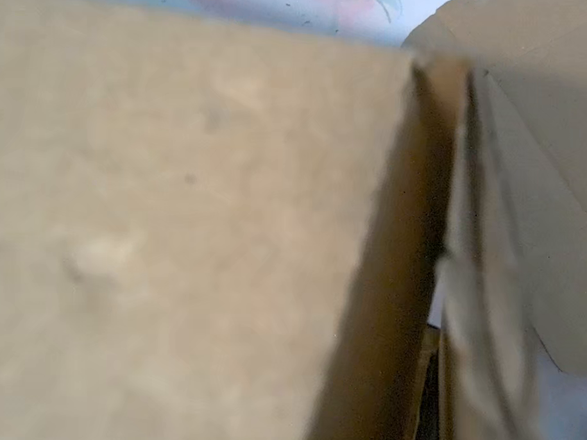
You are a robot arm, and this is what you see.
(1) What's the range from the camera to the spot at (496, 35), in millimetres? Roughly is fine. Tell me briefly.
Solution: It's 214 millimetres away.
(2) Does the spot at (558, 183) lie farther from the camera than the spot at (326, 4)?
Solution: No.
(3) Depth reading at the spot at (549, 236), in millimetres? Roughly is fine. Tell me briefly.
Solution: 170 millimetres or so.
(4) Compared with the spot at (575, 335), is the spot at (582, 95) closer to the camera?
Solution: No.
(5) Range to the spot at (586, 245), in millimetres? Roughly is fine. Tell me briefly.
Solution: It's roughly 164 millimetres from the lens.
